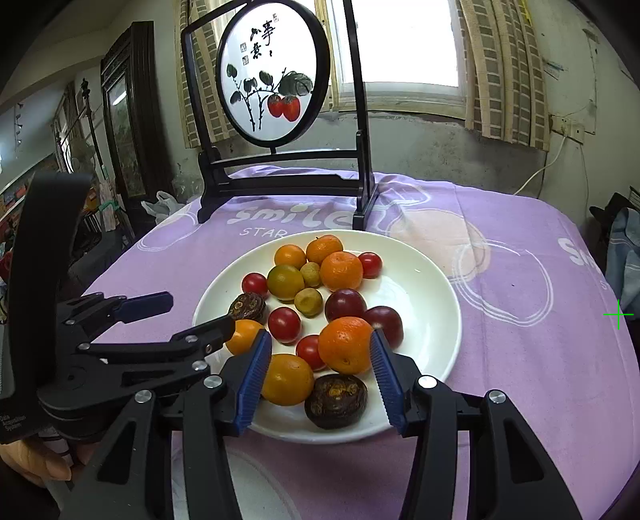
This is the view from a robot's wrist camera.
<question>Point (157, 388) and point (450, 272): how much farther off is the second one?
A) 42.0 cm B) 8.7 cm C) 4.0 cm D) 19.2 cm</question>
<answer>D</answer>
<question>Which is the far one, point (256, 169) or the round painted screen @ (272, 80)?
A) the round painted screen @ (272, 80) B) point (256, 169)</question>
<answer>B</answer>
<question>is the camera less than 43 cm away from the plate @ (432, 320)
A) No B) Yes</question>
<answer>B</answer>
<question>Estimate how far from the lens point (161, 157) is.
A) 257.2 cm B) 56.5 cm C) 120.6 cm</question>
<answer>C</answer>
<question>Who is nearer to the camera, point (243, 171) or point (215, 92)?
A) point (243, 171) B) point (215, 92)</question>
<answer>A</answer>
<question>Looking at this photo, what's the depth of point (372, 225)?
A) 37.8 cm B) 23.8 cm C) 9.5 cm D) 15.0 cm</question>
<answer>A</answer>
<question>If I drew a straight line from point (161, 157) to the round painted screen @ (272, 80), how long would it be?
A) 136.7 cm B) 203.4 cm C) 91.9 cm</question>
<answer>A</answer>
